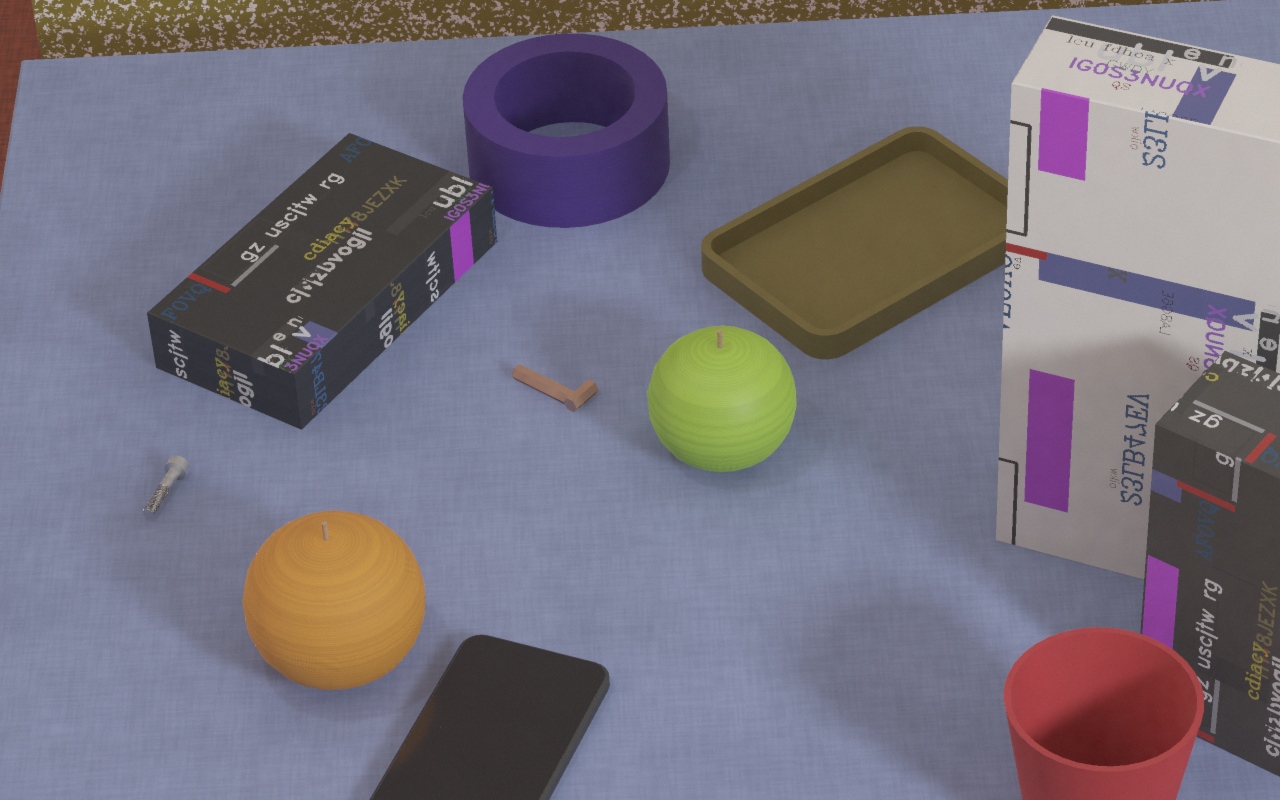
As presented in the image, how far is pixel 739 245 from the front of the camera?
1.946 m

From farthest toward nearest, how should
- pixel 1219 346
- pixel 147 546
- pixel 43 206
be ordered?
1. pixel 43 206
2. pixel 147 546
3. pixel 1219 346

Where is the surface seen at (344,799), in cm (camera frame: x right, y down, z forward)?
(-13.3, 18.0, 166.6)

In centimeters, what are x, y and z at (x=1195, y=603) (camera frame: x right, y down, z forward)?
(24.4, 8.9, 162.3)

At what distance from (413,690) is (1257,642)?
39.0cm

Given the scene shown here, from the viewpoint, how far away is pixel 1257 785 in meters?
1.651

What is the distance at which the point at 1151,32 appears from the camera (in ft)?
6.819

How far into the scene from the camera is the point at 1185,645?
5.390ft

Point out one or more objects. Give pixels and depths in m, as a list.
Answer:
- tray [864,242]: 1.944 m
- hex key [556,388]: 1.860 m

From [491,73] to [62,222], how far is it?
0.244 metres

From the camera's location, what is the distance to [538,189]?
1953 millimetres

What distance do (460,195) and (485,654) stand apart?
30.9 centimetres

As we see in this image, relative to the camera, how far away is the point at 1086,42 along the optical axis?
161.3 centimetres

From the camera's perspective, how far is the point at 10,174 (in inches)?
79.59

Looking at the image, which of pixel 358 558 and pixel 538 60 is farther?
pixel 538 60

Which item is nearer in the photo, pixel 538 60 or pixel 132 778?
pixel 132 778

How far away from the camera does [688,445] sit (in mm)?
1787

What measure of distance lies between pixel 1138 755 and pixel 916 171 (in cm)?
45.5
